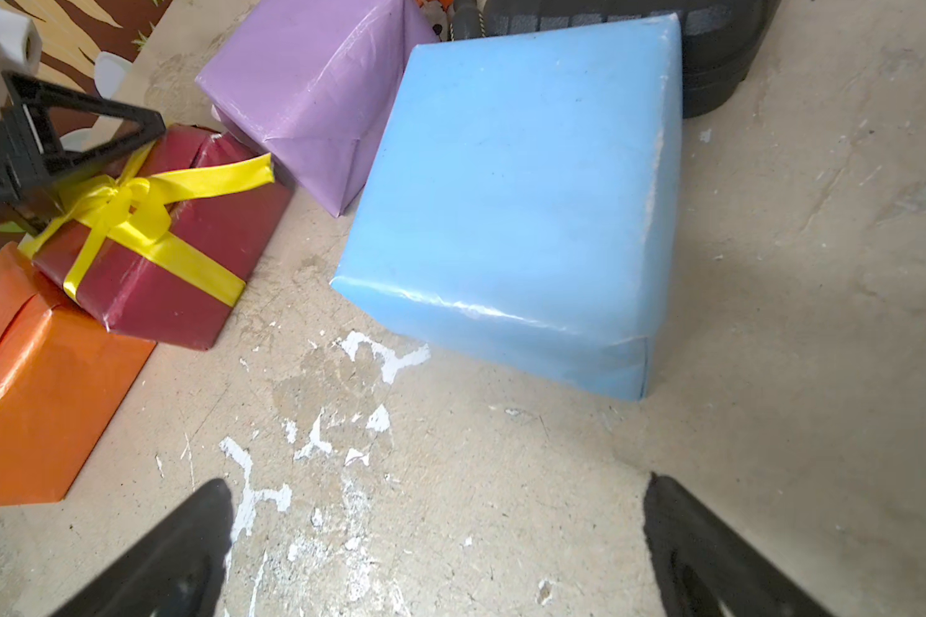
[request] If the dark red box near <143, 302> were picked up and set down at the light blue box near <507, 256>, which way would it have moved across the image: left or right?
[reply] Right.
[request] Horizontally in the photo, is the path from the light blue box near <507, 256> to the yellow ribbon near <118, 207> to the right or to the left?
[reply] Left.
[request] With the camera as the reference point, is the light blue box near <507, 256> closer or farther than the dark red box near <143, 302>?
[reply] Closer.
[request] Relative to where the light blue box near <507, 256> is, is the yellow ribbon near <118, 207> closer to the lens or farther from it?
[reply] Farther.
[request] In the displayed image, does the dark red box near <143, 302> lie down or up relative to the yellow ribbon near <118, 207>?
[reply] Down.
